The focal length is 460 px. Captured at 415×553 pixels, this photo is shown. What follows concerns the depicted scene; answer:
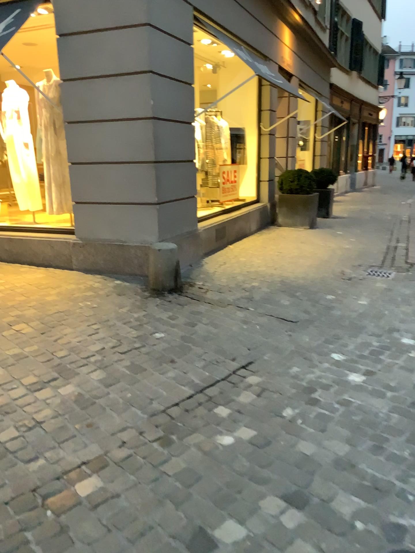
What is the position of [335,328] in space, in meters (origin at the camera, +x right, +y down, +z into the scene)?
(0.98, 0.44, 3.48)

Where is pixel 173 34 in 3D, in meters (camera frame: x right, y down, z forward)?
(-0.33, -2.33, 4.51)

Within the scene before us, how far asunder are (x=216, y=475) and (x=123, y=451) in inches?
18.0

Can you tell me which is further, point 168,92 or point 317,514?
point 168,92

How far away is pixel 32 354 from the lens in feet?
9.91

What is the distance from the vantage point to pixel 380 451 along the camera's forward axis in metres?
2.00

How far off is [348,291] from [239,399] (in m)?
2.24

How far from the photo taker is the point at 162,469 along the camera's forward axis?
1929 millimetres

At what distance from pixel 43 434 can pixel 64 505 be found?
0.54 metres

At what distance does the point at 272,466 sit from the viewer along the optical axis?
1909 mm

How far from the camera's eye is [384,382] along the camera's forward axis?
2629 millimetres

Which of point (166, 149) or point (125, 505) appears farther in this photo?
point (166, 149)

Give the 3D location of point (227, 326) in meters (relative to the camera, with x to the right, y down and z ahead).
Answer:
(0.16, 0.43, 3.56)

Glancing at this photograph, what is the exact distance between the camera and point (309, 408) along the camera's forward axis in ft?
7.80

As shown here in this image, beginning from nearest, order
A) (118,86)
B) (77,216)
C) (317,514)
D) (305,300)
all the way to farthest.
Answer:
(317,514) → (305,300) → (118,86) → (77,216)

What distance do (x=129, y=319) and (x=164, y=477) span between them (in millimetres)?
1896

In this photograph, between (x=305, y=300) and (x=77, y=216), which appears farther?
(x=77, y=216)

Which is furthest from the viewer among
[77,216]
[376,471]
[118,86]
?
[77,216]

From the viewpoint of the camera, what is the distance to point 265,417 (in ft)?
7.58

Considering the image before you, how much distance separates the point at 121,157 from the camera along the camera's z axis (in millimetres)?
4578

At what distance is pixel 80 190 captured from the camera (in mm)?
4840

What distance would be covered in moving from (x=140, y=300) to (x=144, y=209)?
105 cm

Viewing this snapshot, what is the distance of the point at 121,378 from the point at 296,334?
4.43 ft
